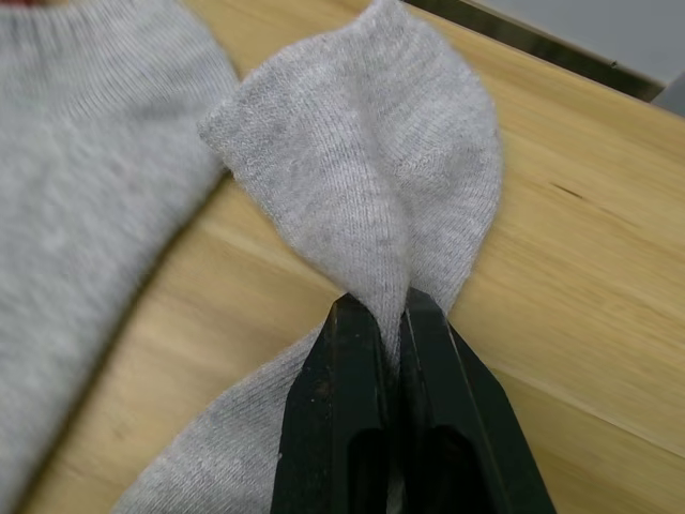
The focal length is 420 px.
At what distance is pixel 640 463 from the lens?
0.331ft

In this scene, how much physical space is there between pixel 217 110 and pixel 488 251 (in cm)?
8.1

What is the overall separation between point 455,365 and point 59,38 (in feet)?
0.450

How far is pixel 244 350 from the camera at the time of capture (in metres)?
0.103

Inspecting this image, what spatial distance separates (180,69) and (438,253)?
0.089 meters

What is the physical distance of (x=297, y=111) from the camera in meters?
0.097

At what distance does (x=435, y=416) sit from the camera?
0.199 ft

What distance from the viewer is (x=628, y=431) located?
0.104 metres

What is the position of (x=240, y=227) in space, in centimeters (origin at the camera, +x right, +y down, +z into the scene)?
(-2.8, -0.7, 11.4)

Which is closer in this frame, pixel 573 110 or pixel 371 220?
pixel 371 220

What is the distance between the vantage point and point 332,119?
0.096 metres

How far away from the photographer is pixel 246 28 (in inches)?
5.65

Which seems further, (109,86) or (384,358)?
(109,86)

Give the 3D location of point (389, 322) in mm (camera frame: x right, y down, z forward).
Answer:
(8, 13, 77)

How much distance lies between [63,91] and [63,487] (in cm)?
9.9

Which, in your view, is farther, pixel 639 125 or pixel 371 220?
pixel 639 125

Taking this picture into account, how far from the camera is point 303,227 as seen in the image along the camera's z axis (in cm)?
9.5

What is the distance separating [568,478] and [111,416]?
10.8 cm

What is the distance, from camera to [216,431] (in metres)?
0.083

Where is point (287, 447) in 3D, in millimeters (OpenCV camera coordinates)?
(-8, 28, 59)

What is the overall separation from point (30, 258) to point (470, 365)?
3.73 inches
